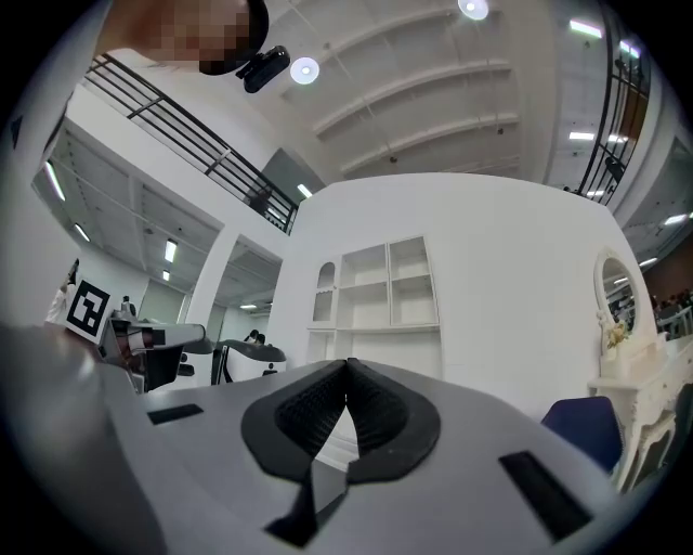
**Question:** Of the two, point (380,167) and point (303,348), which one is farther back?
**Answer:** point (380,167)

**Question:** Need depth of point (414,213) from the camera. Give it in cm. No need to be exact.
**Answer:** 144

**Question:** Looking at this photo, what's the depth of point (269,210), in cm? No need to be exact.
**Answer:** 250

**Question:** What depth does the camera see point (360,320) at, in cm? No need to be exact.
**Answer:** 133

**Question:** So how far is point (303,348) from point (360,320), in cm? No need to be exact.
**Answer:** 65

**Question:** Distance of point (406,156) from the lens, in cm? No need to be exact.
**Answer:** 396

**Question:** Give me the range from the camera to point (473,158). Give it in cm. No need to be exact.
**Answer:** 351

